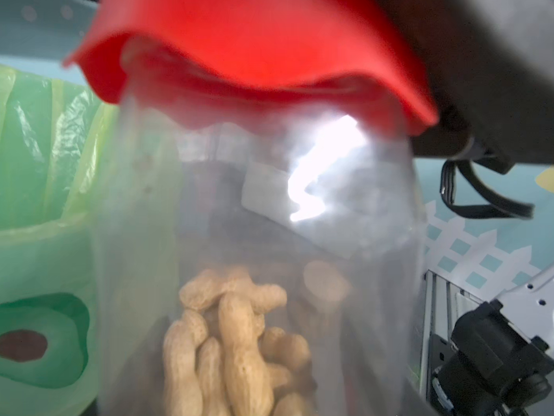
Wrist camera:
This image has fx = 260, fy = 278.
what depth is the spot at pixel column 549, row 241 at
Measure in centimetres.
Roughly 57 cm.
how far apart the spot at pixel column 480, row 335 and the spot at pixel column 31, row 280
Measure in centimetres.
My estimate is 44 cm.
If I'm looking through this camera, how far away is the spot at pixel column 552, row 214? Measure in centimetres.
About 56 cm from the camera.
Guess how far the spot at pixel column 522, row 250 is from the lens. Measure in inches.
23 in.
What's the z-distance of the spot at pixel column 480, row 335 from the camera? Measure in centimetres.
I'd say 36 cm.
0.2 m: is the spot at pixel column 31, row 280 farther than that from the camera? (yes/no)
no
